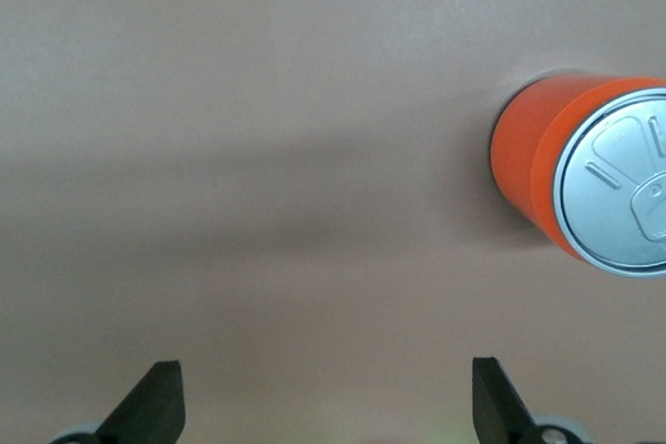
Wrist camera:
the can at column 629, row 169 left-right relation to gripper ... right
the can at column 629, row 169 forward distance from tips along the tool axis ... 10.0 in
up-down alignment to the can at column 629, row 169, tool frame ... up by 1.8 in
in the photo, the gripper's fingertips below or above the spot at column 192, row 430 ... above
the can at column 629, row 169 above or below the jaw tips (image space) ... above
